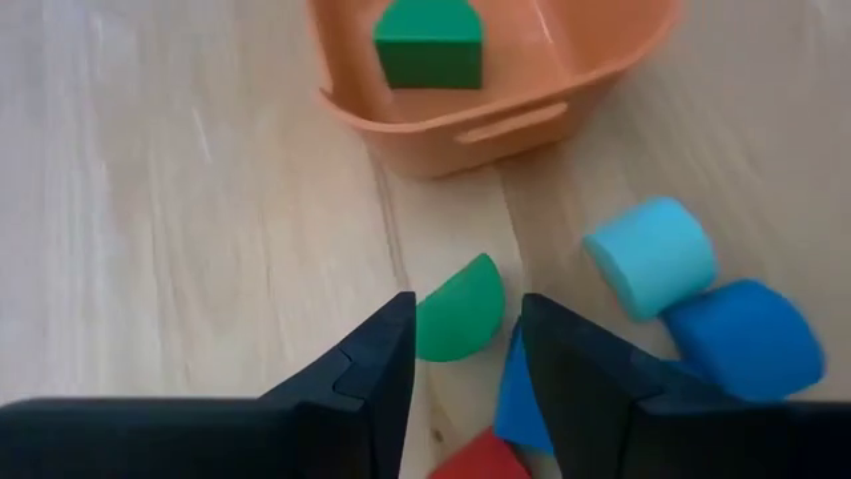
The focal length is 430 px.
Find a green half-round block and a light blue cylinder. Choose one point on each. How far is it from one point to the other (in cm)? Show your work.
Green half-round block: at (456, 309), depth ≈ 12.8 cm
Light blue cylinder: at (650, 256), depth ≈ 13.9 cm
Gap across the image ≈ 6.6 cm
Depth gap = 13.9 - 12.8 = 1.1 cm
Distance = sqrt(gap across the image^2 + depth gap^2) = sqrt(6.6^2 + 1.1^2) = 6.7 cm
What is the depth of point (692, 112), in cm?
16.9
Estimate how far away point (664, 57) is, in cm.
17.6
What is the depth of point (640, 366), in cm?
6.8
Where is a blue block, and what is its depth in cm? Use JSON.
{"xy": [745, 338], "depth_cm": 12.9}
